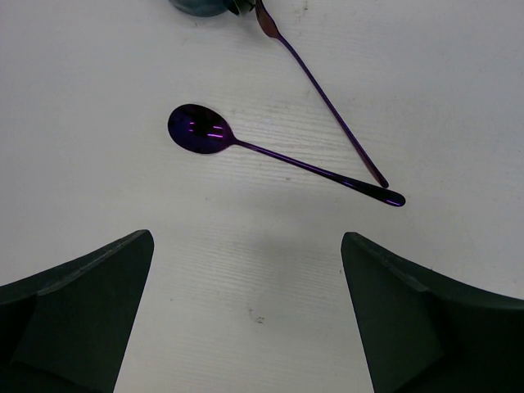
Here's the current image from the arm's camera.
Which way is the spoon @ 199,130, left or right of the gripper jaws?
Left.
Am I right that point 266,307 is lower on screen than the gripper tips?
Yes.
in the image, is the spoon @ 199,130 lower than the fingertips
No.
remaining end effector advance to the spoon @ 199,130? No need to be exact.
Approximately 13cm.
